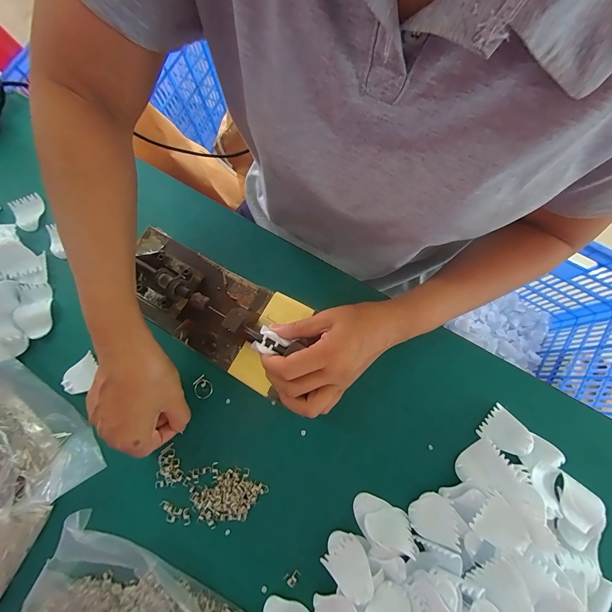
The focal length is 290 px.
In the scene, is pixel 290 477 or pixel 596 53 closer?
pixel 596 53

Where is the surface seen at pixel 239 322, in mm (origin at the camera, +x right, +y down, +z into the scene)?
(-65, 16, 289)

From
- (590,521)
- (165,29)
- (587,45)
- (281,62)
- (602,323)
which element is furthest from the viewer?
(602,323)

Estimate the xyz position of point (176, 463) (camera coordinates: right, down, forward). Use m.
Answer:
(-0.139, 0.169, 0.314)

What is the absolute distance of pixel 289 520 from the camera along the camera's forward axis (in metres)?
0.298

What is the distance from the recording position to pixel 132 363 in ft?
0.807

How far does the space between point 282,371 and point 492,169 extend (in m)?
0.216

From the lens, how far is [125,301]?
24.5 cm

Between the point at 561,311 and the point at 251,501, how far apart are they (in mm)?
1067

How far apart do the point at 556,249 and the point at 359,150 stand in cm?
23.4

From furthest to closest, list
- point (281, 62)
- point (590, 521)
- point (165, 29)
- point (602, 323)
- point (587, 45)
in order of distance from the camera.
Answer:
point (602, 323), point (590, 521), point (165, 29), point (281, 62), point (587, 45)

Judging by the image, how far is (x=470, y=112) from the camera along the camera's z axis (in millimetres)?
174

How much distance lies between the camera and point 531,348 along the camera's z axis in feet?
3.087

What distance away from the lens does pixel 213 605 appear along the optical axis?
27.9cm

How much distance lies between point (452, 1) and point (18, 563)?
1.837ft

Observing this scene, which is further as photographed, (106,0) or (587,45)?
(106,0)

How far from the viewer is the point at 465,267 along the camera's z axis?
31.3 cm

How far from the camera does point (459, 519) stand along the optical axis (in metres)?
0.265

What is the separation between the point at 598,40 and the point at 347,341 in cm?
22.5

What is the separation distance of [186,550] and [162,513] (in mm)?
43

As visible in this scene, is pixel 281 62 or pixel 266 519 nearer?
pixel 281 62

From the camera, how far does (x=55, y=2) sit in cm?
19.8

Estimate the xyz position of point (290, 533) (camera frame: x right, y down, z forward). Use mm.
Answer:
(-15, 229, 295)
